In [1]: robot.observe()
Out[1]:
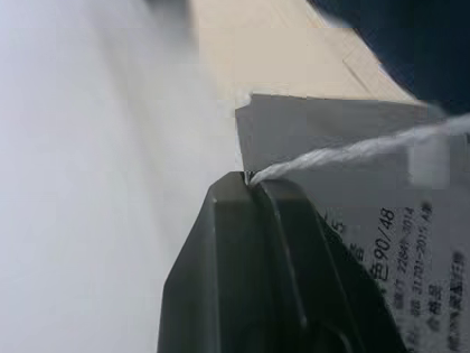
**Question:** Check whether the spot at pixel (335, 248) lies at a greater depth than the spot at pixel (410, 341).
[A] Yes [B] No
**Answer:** B

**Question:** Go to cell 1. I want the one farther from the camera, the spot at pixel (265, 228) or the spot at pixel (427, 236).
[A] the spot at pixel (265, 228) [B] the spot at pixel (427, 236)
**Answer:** B

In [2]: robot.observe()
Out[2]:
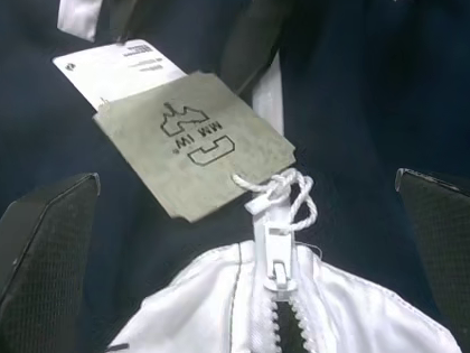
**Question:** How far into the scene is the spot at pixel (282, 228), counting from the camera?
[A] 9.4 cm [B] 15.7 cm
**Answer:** B

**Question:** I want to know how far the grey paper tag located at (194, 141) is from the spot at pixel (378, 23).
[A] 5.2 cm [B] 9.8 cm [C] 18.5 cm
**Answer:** B

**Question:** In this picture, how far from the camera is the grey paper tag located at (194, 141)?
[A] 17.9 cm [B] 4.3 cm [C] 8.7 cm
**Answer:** A

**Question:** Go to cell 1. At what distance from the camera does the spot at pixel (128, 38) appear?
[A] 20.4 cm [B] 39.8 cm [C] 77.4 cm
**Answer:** C

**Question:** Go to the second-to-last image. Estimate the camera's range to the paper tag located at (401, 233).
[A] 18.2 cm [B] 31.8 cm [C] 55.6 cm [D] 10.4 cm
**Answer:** D

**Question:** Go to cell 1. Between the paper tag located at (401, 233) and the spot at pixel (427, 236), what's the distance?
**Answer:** 0.8 cm.

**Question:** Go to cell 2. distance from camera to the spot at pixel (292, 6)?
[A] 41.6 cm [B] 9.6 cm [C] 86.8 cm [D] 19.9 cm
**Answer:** D

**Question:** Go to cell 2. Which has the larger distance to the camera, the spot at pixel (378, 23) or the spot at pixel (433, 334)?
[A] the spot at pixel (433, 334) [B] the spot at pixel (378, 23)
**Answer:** B

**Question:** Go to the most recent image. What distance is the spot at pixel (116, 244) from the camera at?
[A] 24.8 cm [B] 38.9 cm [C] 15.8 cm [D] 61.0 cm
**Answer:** C

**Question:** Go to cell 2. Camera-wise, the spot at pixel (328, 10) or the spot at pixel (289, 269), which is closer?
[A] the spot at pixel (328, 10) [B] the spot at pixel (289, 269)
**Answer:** B

